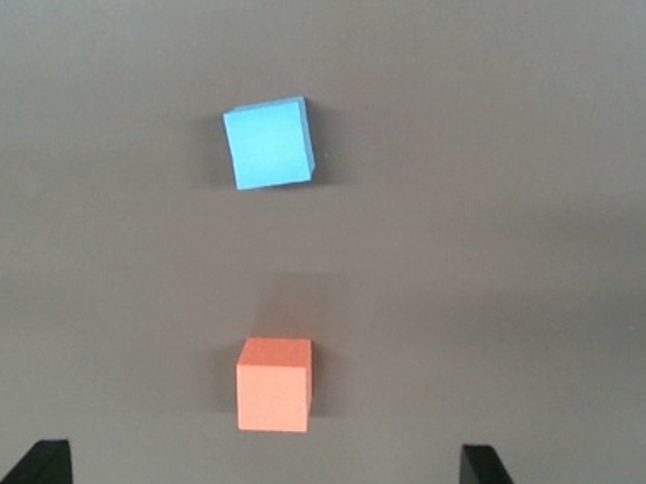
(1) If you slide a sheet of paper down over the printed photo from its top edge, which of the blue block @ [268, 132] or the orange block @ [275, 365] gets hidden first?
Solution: the blue block
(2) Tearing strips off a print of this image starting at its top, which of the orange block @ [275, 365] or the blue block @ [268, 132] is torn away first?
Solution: the blue block
